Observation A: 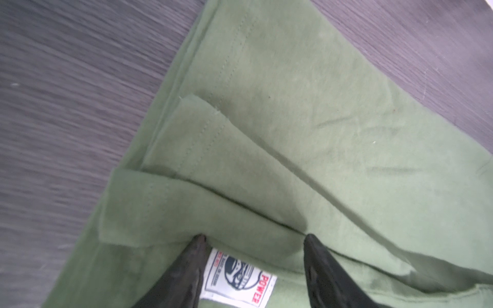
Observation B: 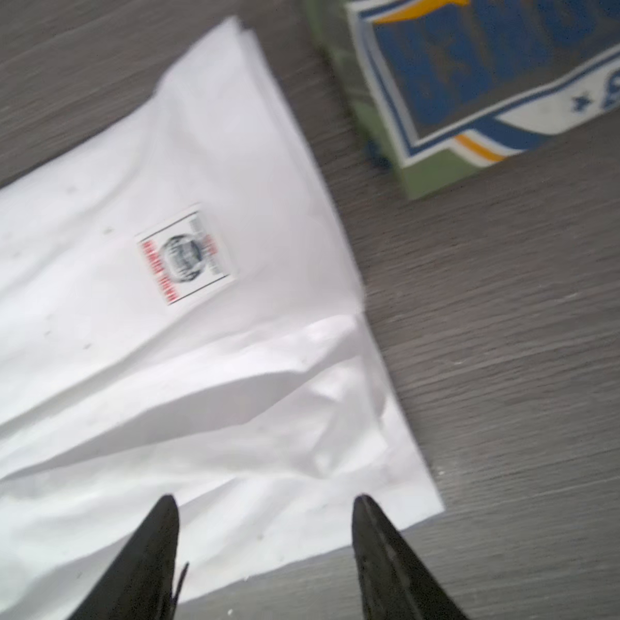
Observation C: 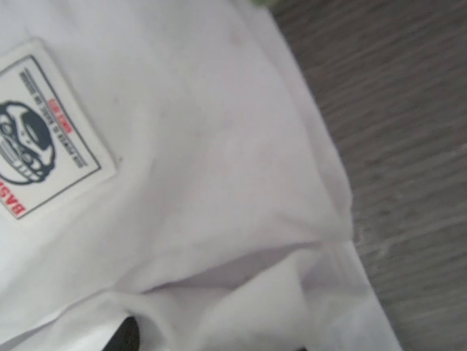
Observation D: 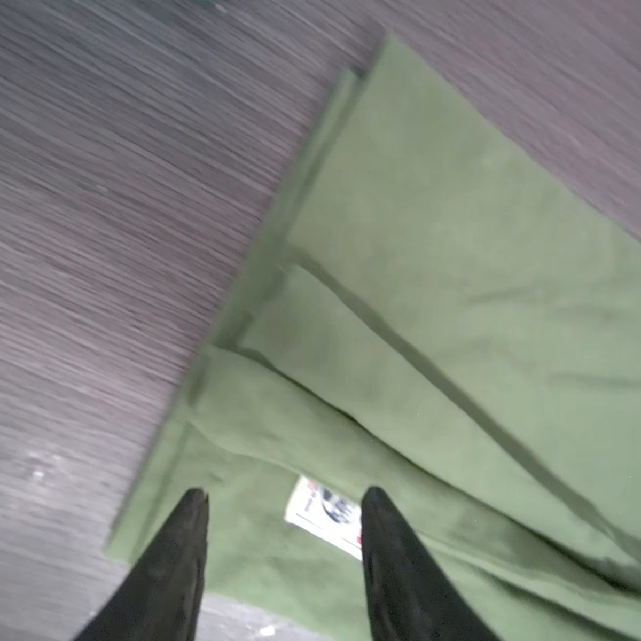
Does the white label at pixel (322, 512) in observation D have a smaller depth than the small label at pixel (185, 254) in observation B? yes
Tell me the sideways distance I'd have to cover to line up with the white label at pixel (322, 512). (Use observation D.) right 22 millimetres
